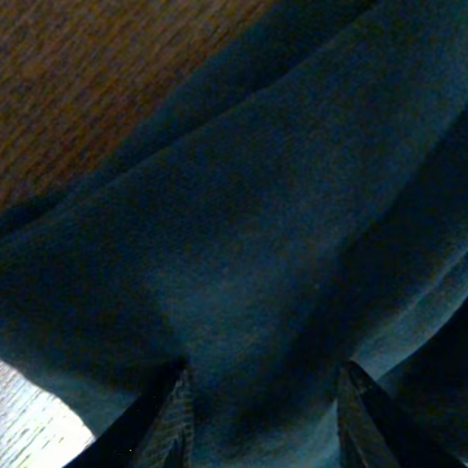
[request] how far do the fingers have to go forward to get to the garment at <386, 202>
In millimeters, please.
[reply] 31
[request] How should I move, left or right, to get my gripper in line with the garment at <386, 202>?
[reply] right
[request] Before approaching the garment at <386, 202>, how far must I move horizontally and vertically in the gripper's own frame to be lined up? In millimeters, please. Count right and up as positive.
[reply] [31, 32]
